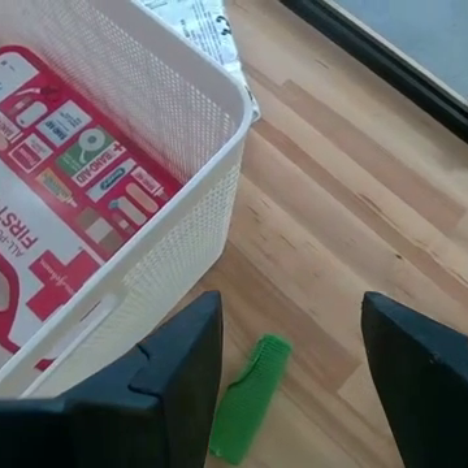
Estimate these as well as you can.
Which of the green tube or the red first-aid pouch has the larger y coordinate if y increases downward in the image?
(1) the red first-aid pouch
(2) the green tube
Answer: (2) the green tube
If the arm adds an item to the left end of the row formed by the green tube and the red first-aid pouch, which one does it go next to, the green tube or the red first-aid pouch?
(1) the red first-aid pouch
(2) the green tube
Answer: (1) the red first-aid pouch
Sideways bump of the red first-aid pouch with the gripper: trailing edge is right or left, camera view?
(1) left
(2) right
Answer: (2) right
